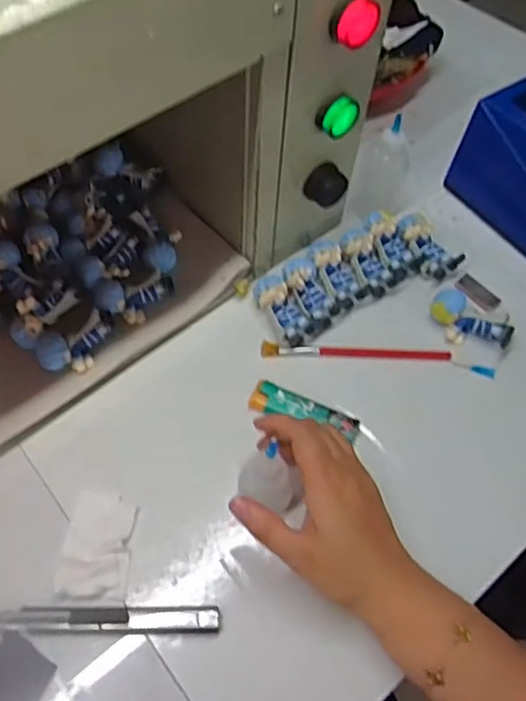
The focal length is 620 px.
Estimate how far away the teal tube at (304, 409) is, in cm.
44.8
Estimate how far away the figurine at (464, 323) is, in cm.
48.4
